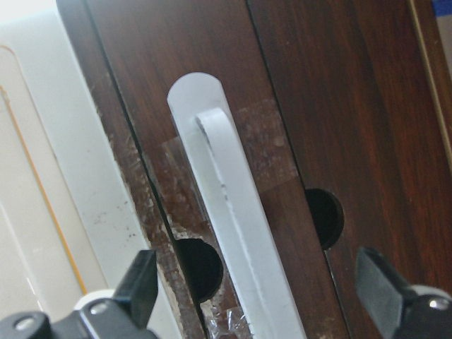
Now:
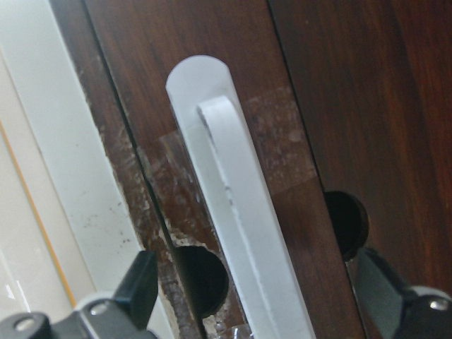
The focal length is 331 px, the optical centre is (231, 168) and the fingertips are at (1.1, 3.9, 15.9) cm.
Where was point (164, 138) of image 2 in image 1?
[166, 143]
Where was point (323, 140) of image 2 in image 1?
[303, 144]
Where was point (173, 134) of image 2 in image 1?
[173, 140]
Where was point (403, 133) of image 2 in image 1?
[371, 137]
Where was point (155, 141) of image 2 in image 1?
[158, 147]
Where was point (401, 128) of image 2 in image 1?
[370, 133]
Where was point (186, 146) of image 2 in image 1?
[185, 151]
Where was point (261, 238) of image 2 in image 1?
[252, 228]
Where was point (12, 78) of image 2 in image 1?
[30, 92]
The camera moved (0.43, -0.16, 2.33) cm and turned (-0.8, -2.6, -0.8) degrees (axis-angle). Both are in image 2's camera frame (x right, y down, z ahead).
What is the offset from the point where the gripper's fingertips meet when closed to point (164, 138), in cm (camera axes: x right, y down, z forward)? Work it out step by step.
In image 1: (166, 143)
Lens distortion: small
With the camera's turn undone = (166, 143) rotated by (0.8, 2.6, 0.8) degrees = (182, 138)
Disparity in x = 182 - 164 = 18 px
Pixels from centre = 182 - 231 = -49 px
Depth = (focal length * move right - pixels from centre * move ahead) / disparity = (331 * 0.43 - (-49) * 2.33) / 18 = (142.33 - (-114.17)) / 18 = 256.5 / 18 = 14.2 cm
Right of the camera = (x - centre x) * depth / focal length = (164 - 231) * 14.2 / 331 = -2.9 cm
Down from the camera = (y - centre y) * depth / focal length = (138 - 168) * 14.2 / 331 = -1.3 cm
Offset = (right, down, depth) - fingertips = (-2.9, -1.3, 14.2) - (1.1, 3.9, 15.9) = (-4.0, -5.2, -1.7) cm
Between the fingers? no
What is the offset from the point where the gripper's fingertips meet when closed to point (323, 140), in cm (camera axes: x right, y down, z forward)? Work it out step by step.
In image 1: (303, 144)
Lens distortion: small
With the camera's turn undone = (303, 144) rotated by (0.8, 2.6, 0.8) degrees = (319, 140)
Disparity in x = 319 - 323 = -4 px, too small to triangulate
Depth by eye: about 16.5 cm
Right of the camera = (x - centre x) * depth / focal length = (323 - 231) * 16.5 / 331 = 4.6 cm
Down from the camera = (y - centre y) * depth / focal length = (140 - 168) * 16.5 / 331 = -1.4 cm
Offset = (right, down, depth) - fingertips = (4.6, -1.4, 16.5) - (1.1, 3.9, 15.9) = (3.5, -5.3, 0.6) cm
Between the fingers? no
